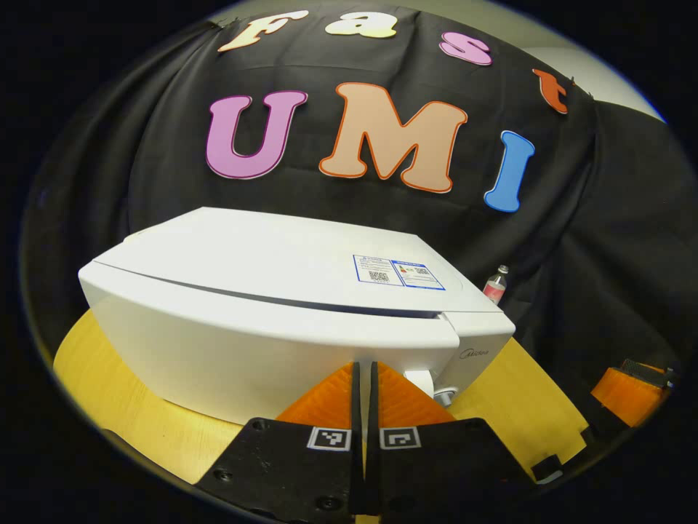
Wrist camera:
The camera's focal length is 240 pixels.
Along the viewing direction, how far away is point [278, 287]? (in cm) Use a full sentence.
The distance between the lens and point [278, 287] is 16 centimeters.
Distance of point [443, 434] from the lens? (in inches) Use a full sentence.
The range from the camera to point [443, 434] is 2 inches.
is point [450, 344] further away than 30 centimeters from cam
nope
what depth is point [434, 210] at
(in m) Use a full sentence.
The distance between the lens and point [434, 210] is 0.58 meters.
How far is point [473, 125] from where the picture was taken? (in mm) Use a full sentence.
The camera sees point [473, 125] at a depth of 458 millimeters.
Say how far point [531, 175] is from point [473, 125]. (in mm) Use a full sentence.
The 3D distance between point [531, 175] and point [473, 125] comes to 255 millimeters.
